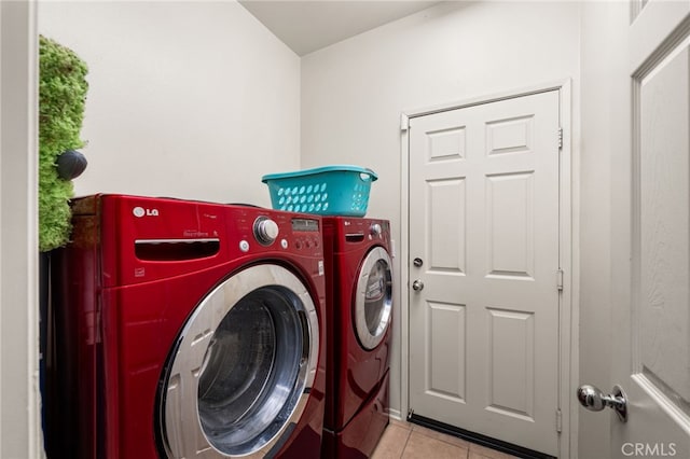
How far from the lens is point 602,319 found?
1060mm

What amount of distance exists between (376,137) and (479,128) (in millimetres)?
632

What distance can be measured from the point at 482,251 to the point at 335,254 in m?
0.93

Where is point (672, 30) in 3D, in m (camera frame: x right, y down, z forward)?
(0.55, -0.33, 0.48)

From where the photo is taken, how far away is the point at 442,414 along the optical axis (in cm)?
173

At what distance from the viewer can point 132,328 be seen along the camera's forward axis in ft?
1.80

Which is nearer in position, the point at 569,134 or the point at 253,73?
the point at 569,134

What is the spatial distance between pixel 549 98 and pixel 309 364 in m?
1.72

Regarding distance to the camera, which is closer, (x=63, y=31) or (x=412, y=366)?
(x=63, y=31)

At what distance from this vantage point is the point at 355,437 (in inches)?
52.9

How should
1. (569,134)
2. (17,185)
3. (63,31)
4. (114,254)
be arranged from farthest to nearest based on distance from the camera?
(569,134), (63,31), (114,254), (17,185)

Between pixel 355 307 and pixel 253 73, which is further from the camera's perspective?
pixel 253 73

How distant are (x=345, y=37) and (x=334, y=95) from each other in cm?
40

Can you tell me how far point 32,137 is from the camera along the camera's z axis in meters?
0.34

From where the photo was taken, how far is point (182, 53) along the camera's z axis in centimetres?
141

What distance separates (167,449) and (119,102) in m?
1.25

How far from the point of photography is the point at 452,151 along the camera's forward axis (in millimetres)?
1712

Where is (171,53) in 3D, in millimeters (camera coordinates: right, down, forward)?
(-821, -837, 1366)

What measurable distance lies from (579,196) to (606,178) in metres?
0.43

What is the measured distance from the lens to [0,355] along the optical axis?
31 cm

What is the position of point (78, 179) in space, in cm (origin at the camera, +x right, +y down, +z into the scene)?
(-97, -18, 105)

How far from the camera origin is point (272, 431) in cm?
87

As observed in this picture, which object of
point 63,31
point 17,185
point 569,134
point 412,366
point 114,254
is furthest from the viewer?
point 412,366
